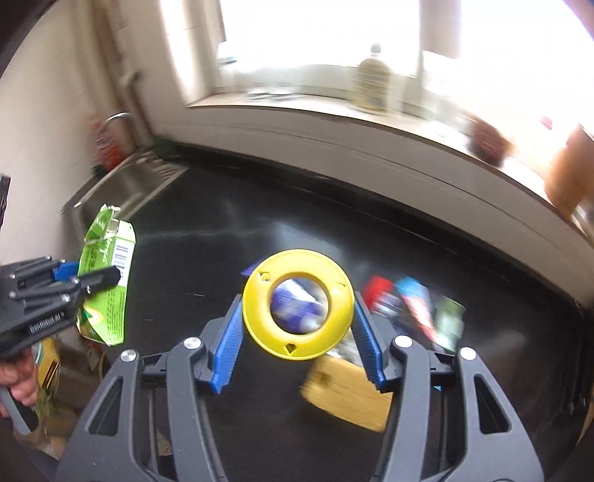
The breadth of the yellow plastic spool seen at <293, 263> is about 2.2 inches.
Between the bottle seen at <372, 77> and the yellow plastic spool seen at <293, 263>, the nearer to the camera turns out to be the yellow plastic spool.
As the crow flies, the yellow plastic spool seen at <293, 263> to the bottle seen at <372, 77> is 14.3 inches.
